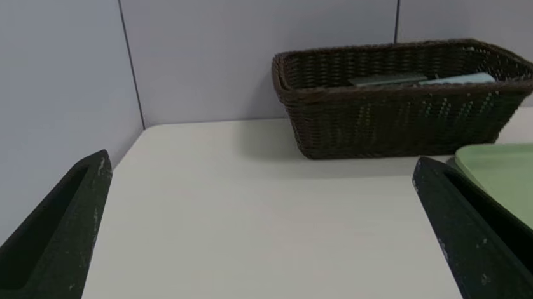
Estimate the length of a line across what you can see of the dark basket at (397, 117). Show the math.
Actual size ≈ 25.9 cm
Edge pixels: (284, 106), (532, 92)
Size in pixels = sqrt((532 - 284)^2 + (106 - 92)^2) = 248 px
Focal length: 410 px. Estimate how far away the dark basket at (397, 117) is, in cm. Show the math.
Distance = focal length * actual size / size in pixels = 410 * 25.9 / 248 = 42.8 cm
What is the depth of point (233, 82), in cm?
65.2
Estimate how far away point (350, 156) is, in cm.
51.3
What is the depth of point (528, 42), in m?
0.580
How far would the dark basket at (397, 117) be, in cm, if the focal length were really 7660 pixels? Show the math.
Distance = focal length * actual size / size in pixels = 7660 * 25.9 / 248 = 800.0 cm
